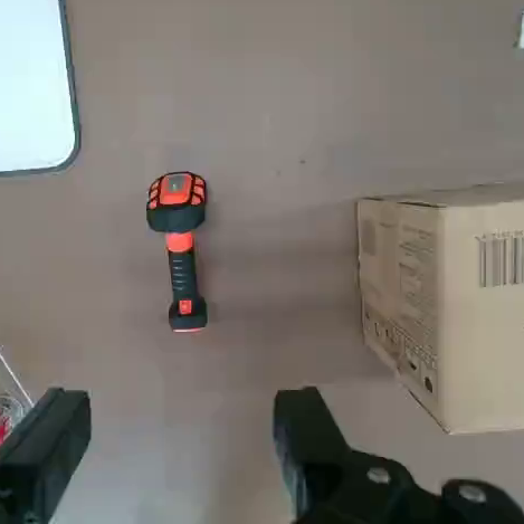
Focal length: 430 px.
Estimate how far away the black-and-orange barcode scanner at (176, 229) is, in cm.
53.3
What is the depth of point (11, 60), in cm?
55.2
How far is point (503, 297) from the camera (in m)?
0.352
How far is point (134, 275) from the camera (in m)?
0.599
